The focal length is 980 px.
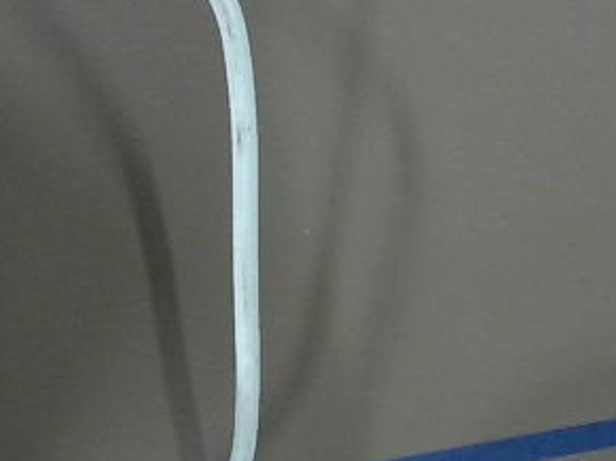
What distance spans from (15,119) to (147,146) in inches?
1.70

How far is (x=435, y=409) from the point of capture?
0.337 meters

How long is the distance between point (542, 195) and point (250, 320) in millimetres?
112

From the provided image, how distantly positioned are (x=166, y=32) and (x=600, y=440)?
0.204m

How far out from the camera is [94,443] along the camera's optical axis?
0.341 m

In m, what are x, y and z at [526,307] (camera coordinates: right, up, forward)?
(0.075, -0.027, 0.334)

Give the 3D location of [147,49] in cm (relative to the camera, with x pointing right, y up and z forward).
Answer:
(-5.2, 6.0, 33.5)

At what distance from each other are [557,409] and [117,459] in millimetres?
152

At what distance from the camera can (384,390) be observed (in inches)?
13.28

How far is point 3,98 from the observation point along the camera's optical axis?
33.8 centimetres

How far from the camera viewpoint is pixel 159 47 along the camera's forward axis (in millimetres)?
335

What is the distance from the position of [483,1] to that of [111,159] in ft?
0.445

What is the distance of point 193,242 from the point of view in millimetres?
337

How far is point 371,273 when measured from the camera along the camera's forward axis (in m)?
0.336

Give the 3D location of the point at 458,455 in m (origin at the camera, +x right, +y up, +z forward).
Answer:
(0.052, -0.079, 0.337)

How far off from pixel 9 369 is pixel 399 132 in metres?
0.152

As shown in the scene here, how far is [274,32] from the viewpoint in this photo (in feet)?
1.092

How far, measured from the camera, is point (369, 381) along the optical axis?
33.7 cm
